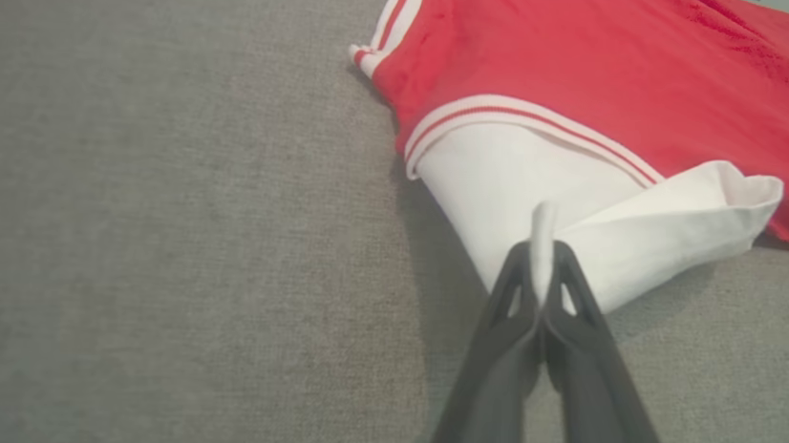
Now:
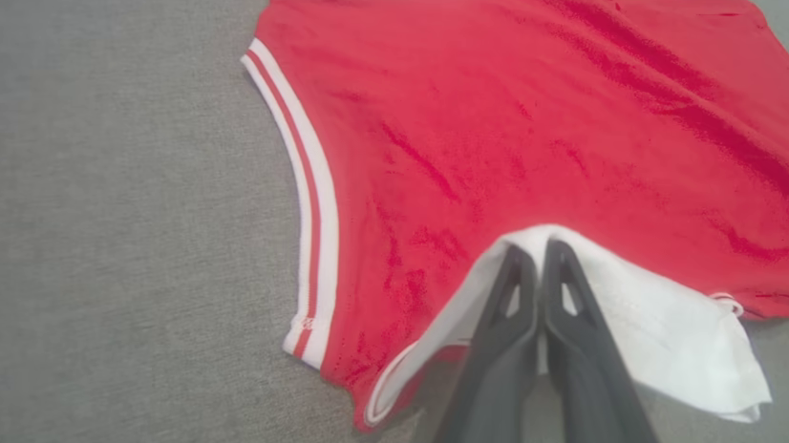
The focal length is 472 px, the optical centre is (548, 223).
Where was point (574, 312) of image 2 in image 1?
on the gripper
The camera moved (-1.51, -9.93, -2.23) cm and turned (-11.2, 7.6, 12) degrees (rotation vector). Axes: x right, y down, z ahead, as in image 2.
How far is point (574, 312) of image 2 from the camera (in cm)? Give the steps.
In image 1: it moves with the camera, so can't triangulate
Depth ≈ 8.8 cm
